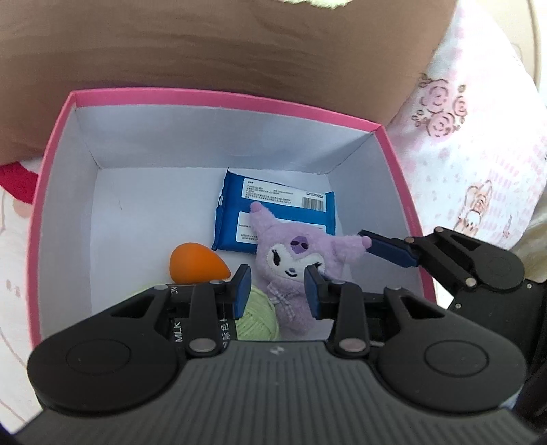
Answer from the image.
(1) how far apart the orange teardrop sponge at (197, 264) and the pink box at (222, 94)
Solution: Approximately 13 cm.
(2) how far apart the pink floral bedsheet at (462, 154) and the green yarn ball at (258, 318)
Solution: Approximately 30 cm.
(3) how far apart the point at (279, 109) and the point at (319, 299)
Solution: Approximately 15 cm.
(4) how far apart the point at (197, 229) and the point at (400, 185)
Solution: Approximately 19 cm.
